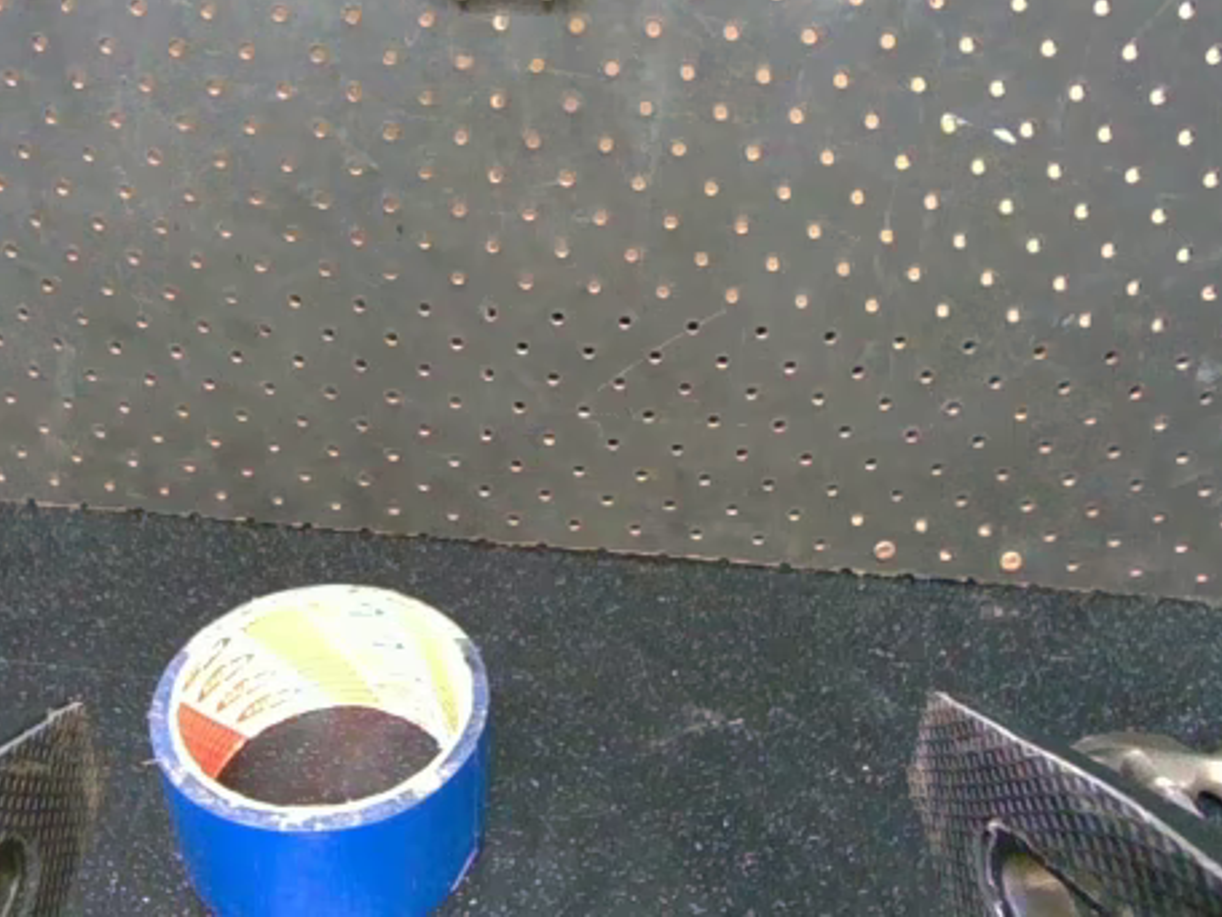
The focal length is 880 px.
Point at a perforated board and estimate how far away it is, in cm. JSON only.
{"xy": [813, 258], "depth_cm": 31.3}
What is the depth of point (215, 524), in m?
0.390
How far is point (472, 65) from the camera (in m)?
0.297
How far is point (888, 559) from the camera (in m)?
0.364
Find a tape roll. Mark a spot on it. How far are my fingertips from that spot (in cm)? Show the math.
Where the fingertips would meet: at (510, 712), depth ≈ 9.9 cm
Tape roll: at (325, 650), depth ≈ 27.7 cm
Forward = object depth - fingertip depth = 27.7 - 9.9 = 17.8 cm
Right of the fingertips ≈ -5.8 cm
Down from the fingertips ≈ 3.5 cm
Straight-line distance = √(forward² + right² + down²) = √(17.8² + (-5.8)² + 3.5²) = 19.0 cm
